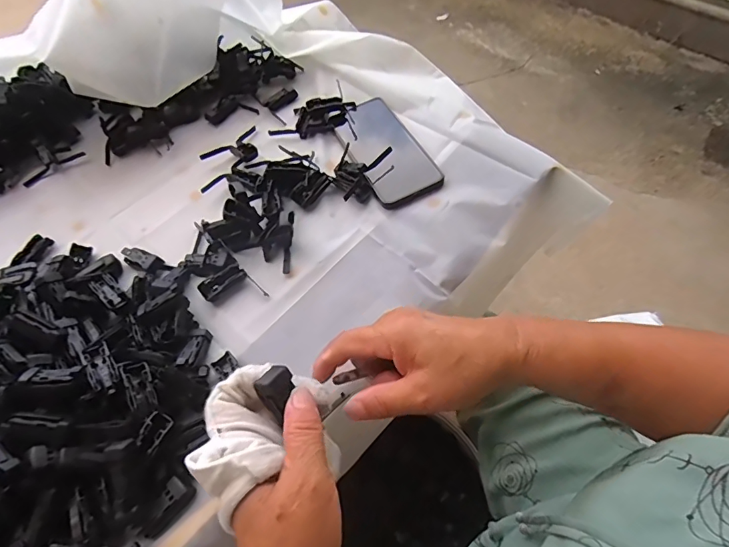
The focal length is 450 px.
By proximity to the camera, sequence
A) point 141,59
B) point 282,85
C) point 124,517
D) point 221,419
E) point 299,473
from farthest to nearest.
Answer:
point 282,85 > point 141,59 > point 124,517 > point 221,419 > point 299,473

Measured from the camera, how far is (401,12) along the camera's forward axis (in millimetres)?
1676

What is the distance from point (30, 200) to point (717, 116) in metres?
1.575

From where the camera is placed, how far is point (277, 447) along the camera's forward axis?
250 mm

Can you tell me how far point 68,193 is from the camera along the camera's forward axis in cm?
56.0

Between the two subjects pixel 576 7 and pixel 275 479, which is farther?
pixel 576 7

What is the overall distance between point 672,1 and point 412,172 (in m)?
1.411

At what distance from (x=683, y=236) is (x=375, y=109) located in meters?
0.868

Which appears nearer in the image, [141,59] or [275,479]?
[275,479]

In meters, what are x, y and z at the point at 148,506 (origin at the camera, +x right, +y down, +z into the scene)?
(-0.165, 0.178, 0.341)

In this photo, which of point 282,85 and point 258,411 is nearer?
point 258,411

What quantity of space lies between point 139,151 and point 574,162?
1.081 meters

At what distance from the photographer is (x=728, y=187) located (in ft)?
3.599

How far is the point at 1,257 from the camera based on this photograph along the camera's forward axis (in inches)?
20.04

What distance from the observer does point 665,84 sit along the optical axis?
1317mm

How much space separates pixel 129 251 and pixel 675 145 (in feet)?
4.370

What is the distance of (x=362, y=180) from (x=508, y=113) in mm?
989

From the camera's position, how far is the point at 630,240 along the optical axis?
1.010 m

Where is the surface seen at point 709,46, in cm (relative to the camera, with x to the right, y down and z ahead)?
(101.1, -66.5, 130.4)

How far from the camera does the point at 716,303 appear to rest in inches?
36.49

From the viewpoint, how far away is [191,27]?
0.550 meters

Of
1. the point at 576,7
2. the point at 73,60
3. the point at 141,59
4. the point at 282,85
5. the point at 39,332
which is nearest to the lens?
the point at 39,332

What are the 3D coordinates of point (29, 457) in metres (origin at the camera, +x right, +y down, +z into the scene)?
(-0.253, 0.139, 0.338)
